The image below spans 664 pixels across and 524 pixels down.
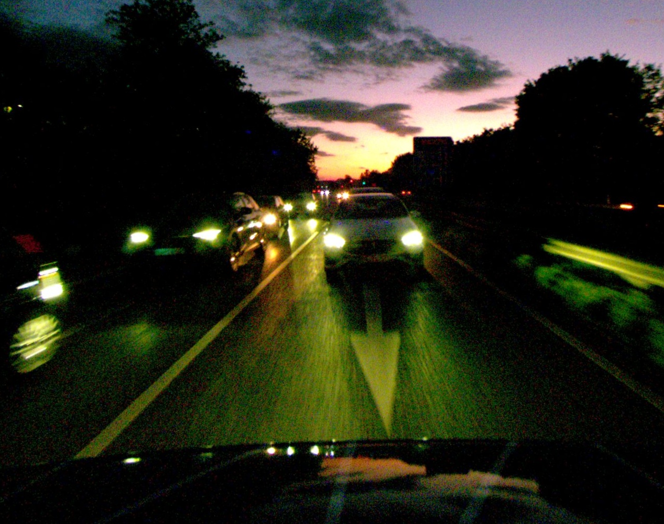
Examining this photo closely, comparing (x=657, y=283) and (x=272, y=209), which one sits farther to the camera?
(x=272, y=209)

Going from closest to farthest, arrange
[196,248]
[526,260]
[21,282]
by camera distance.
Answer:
[21,282]
[526,260]
[196,248]

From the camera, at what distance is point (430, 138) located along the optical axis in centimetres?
2965

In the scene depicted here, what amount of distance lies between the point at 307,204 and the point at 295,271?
19382mm

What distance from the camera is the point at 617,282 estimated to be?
17.3ft

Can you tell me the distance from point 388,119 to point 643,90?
66.0 feet

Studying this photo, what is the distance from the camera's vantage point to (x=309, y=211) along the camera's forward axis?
28.9m

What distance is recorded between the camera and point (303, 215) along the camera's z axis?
2909 cm

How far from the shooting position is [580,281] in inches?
255

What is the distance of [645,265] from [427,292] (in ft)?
10.3

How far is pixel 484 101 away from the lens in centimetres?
1329

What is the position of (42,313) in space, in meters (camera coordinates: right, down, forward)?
(-2.53, 0.43, 4.37)

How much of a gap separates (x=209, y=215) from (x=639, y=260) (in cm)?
906

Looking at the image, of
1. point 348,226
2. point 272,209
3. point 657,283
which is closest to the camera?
point 657,283

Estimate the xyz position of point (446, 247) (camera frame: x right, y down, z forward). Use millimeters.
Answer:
(3076, -397, 12741)

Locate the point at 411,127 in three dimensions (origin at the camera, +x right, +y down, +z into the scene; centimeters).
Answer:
(508, -859, 2950)

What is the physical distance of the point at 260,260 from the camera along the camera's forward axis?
1189cm

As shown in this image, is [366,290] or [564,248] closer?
[564,248]

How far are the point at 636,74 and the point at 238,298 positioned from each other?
1411 inches

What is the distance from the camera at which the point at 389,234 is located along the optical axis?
8.51 m

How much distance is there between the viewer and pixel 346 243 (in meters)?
8.35

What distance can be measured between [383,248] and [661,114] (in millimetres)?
31936

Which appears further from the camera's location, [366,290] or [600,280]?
[366,290]
